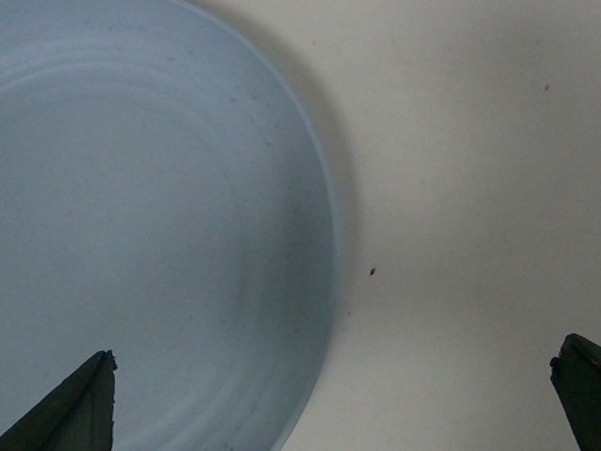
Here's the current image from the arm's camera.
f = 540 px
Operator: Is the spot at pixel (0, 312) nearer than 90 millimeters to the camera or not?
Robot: No
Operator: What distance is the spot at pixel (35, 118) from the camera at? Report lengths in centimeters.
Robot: 23 centimeters
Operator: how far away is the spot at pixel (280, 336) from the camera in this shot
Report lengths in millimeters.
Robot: 195 millimeters
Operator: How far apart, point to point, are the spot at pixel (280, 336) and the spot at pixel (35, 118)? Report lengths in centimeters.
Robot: 15 centimeters
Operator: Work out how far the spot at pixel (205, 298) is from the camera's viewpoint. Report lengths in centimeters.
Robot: 21 centimeters
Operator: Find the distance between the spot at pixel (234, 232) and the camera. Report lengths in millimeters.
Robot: 212 millimeters
